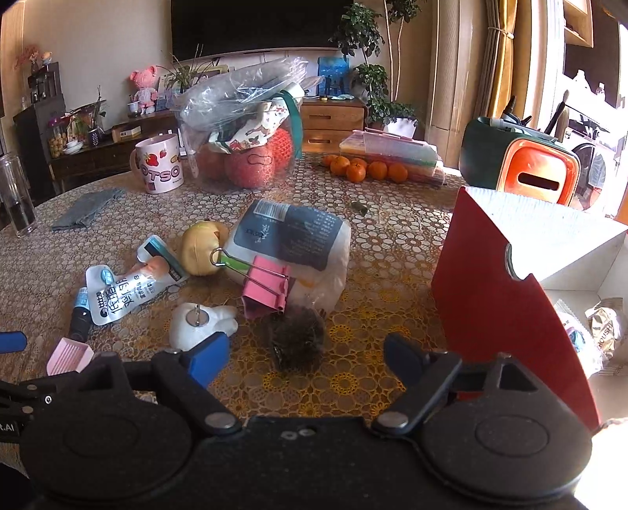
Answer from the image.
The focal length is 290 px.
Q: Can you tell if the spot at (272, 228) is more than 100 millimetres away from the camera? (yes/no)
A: Yes.
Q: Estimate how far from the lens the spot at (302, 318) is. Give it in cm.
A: 21.4 centimetres.
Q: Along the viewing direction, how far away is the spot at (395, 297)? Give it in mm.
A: 270 millimetres.
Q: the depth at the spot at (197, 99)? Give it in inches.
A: 15.1 inches.
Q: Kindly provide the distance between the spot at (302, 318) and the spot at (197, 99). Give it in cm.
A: 38.8 centimetres.
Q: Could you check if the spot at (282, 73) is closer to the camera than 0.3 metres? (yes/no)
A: No.
